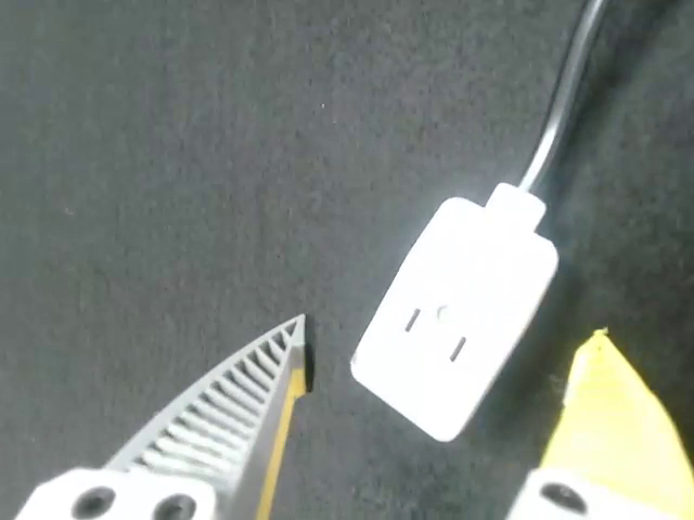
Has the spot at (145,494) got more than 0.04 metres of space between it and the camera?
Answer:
Yes
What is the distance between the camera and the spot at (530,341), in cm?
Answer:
Around 13.3 centimetres
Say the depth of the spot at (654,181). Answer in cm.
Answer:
Around 12.1 centimetres
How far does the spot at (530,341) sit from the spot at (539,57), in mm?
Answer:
Around 76 millimetres
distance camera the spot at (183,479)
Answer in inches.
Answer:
Around 2.9 inches
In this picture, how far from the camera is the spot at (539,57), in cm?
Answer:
Around 13.2 centimetres
